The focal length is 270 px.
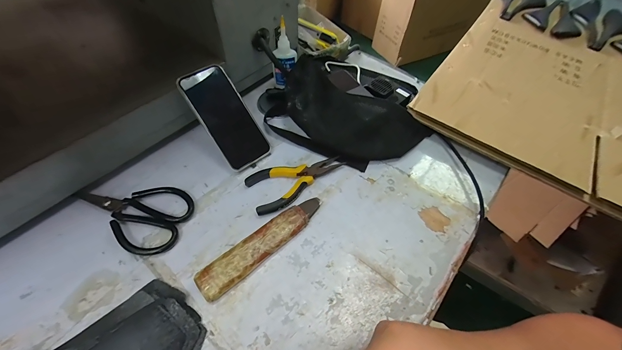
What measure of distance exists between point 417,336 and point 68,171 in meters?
0.439

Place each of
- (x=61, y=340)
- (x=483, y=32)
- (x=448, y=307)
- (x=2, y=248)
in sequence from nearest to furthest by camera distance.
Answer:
(x=61, y=340) < (x=2, y=248) < (x=483, y=32) < (x=448, y=307)

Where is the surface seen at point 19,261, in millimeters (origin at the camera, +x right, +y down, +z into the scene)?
(-370, 110, 339)

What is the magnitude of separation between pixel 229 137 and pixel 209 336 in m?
0.271

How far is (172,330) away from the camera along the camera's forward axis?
0.952ft

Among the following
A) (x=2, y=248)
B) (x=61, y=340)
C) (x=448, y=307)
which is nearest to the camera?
(x=61, y=340)

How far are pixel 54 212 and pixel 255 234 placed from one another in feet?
0.941

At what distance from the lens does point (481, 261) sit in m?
1.021

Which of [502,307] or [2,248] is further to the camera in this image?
[502,307]

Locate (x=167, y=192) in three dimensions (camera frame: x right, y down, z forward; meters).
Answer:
(-0.214, 0.026, 0.399)

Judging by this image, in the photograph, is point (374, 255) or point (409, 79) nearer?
point (374, 255)

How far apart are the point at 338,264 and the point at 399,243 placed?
0.302 feet

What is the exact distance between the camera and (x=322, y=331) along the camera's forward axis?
310 mm

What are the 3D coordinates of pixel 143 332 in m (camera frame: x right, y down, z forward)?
(-0.178, 0.168, 0.284)

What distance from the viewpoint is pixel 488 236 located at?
1.043 m

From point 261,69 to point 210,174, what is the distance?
23.7 cm

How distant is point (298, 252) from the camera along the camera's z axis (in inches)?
14.18

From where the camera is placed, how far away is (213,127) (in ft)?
1.358

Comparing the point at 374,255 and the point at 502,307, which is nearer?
the point at 374,255

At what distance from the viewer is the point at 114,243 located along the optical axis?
1.163 feet

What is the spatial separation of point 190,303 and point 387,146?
0.368 metres

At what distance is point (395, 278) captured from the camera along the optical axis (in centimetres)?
34.6

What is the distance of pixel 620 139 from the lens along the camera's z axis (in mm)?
461
